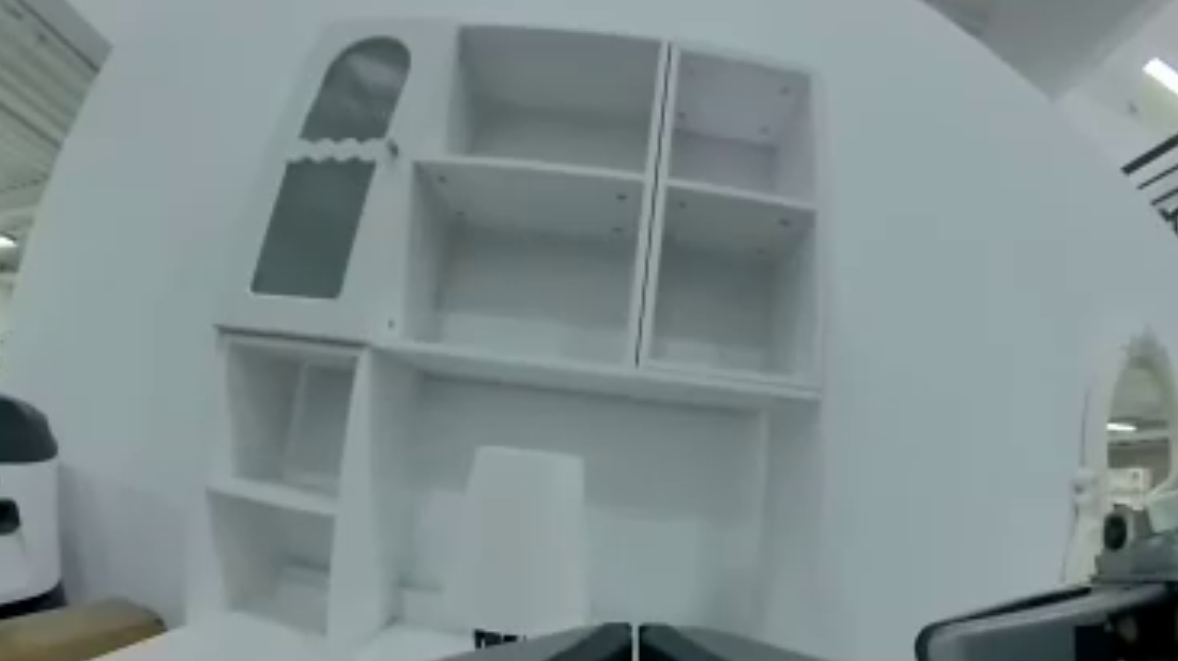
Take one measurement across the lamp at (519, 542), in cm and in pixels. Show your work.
Physical size ≈ 12.2 cm
Edges: (460, 542), (585, 542)
Size in the image = 585 - 460 = 125 px
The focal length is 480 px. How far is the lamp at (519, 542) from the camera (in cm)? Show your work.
Depth = focal length * physical size / size in the image = 480 * 12.2 / 125 = 46.8 cm
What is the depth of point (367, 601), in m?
0.708
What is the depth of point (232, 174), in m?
0.879
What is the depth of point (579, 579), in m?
0.465
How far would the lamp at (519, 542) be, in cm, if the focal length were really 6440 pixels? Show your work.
Depth = focal length * physical size / size in the image = 6440 * 12.2 / 125 = 628.5 cm
